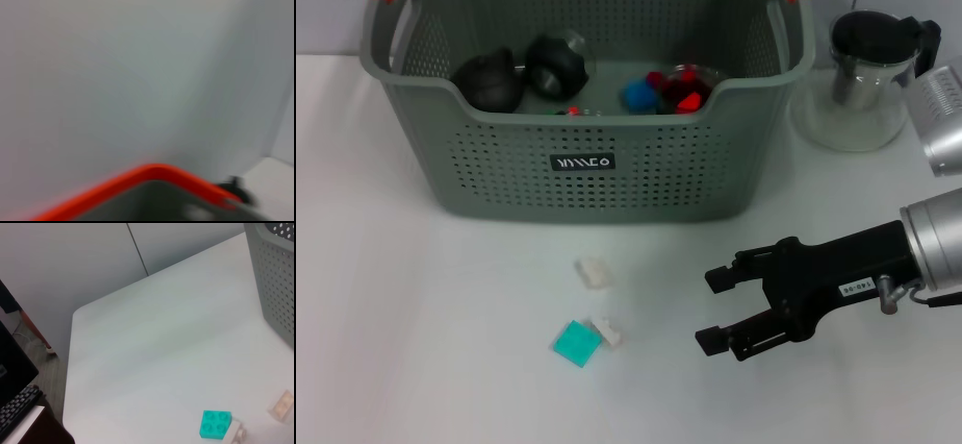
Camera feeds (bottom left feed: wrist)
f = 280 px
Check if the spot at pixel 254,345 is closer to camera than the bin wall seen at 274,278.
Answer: Nope.
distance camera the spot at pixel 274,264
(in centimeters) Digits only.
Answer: 31.0
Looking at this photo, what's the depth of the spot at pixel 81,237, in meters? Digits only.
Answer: 0.709
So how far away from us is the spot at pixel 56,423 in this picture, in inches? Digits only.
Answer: 33.4
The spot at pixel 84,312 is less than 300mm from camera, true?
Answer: Nope.
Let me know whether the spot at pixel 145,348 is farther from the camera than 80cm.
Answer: Nope.
